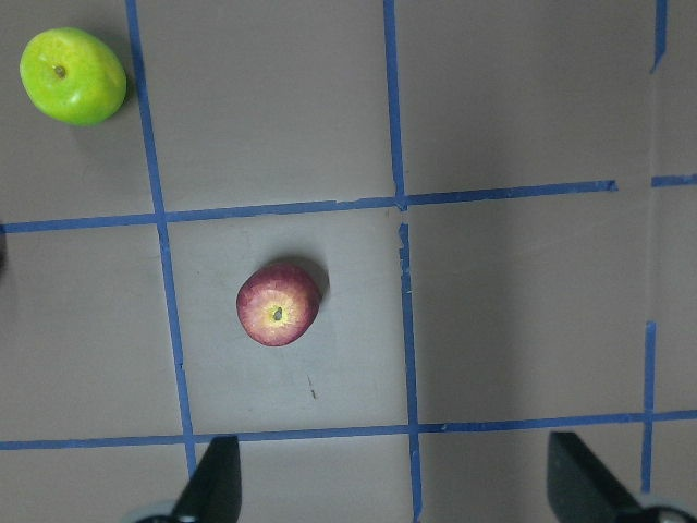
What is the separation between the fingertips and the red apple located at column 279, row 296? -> About 11.8 in.
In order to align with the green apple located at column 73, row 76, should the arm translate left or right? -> My answer: left.
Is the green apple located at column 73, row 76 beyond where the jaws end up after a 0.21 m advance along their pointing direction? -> yes
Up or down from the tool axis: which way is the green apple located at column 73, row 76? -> It's up.
